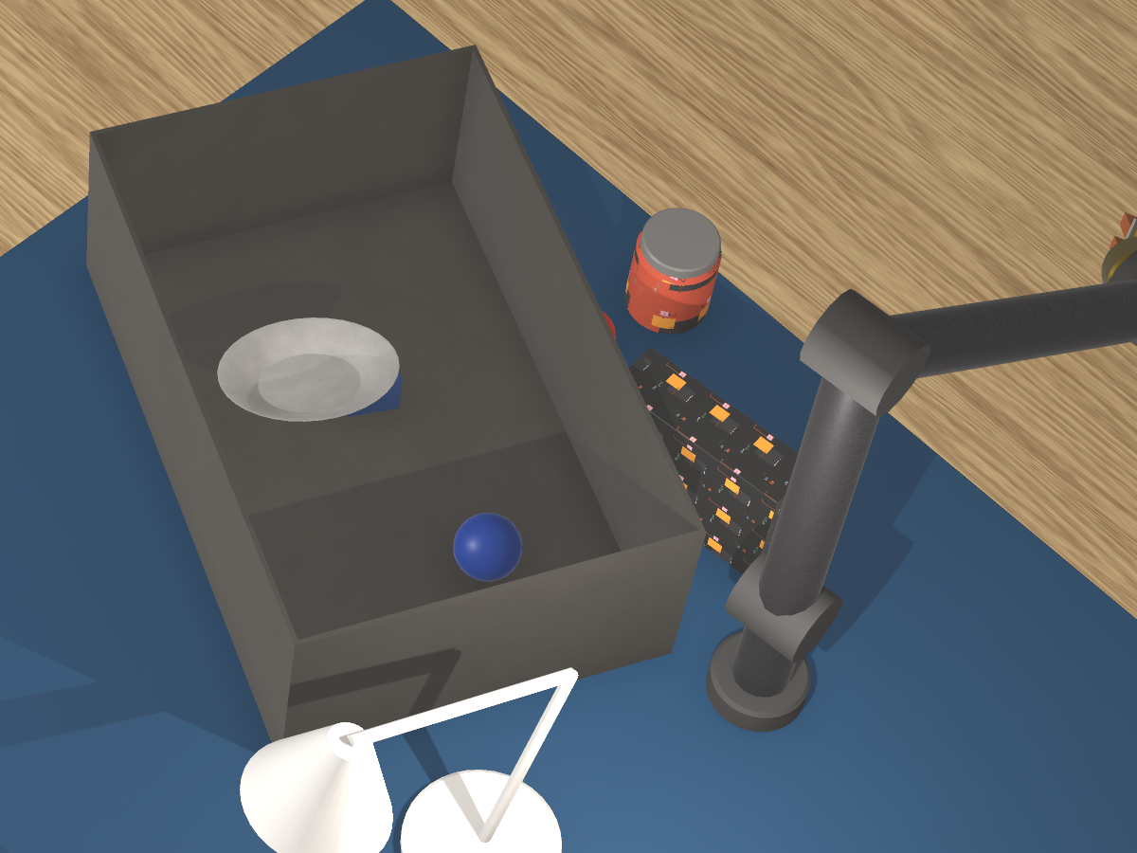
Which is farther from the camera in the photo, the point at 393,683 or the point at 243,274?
the point at 243,274

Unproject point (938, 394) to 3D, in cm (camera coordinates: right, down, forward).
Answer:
(45.9, -3.9, 452.7)

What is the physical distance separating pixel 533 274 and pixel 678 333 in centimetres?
19.1

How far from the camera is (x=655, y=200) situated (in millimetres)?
4642

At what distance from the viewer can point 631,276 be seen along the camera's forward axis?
3710 millimetres

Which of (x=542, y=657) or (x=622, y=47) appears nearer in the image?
(x=542, y=657)

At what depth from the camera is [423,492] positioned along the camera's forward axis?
3.59 meters

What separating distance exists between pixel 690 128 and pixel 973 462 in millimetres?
598

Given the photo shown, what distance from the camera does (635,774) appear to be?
3.45 meters

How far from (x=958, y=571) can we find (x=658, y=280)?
41.9 centimetres

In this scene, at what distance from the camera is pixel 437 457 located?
142.39 inches

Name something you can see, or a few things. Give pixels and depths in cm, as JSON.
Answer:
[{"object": "plate", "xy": [308, 369], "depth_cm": 359.5}, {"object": "ball", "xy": [487, 547], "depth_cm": 349.3}]

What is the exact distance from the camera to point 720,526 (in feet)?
11.67

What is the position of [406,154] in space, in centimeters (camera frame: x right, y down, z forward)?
(-16.7, -27.8, 373.9)

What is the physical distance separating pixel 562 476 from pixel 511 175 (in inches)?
11.90

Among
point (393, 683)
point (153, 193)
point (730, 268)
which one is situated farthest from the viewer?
point (730, 268)

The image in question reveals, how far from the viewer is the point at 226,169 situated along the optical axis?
364.2 cm

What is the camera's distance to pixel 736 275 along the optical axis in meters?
4.59
